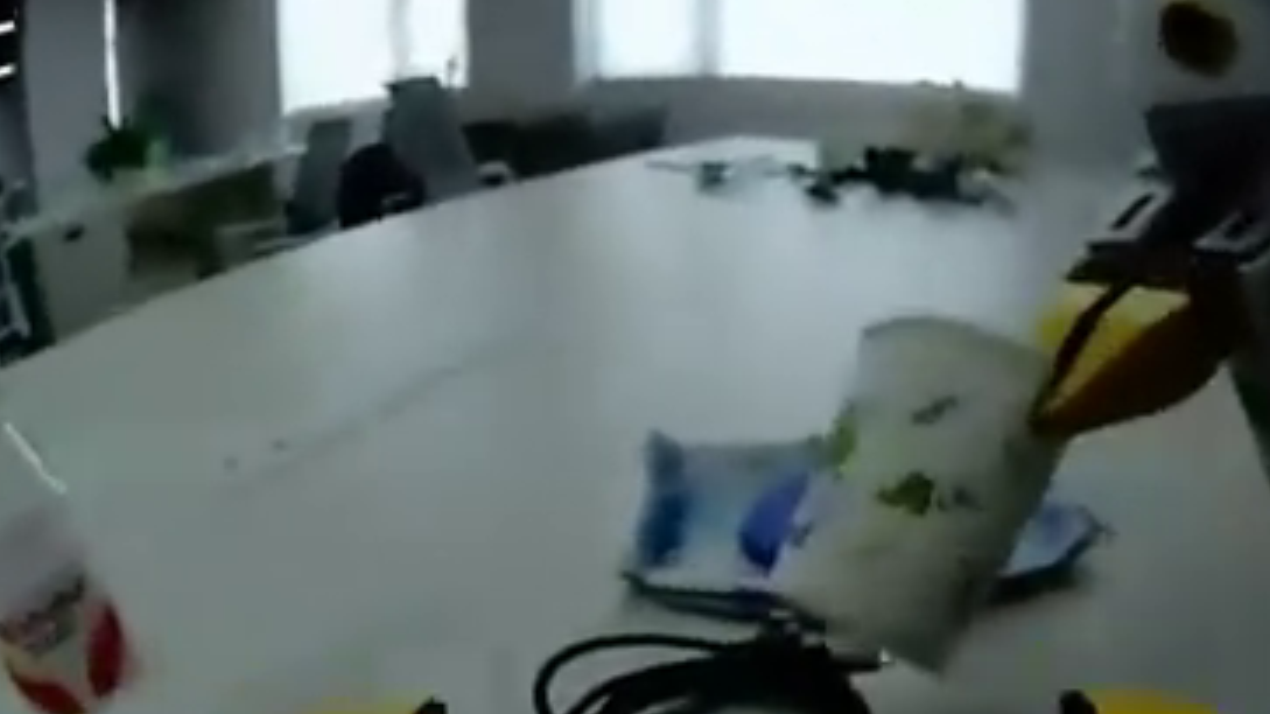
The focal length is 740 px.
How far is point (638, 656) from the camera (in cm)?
28.1
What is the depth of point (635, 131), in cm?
274.4
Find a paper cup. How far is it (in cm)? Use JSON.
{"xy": [932, 474], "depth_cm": 17.3}
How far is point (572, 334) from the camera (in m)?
0.605
